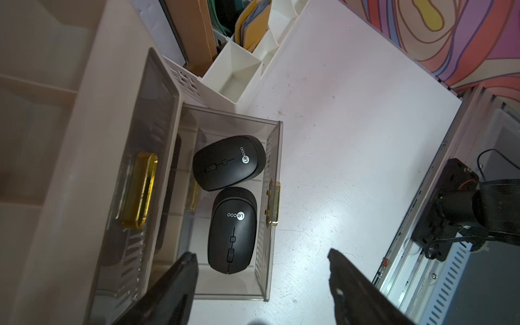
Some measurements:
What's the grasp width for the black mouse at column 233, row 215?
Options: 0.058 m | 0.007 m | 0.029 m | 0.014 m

0.058 m

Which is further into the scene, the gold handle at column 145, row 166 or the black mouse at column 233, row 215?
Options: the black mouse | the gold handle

the black mouse

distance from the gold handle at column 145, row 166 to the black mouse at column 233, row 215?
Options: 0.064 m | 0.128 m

0.128 m

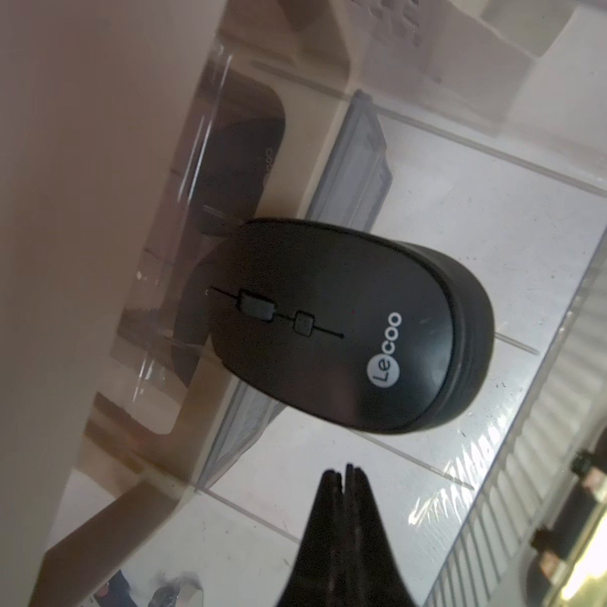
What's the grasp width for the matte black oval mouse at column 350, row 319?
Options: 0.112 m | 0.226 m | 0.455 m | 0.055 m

0.055 m

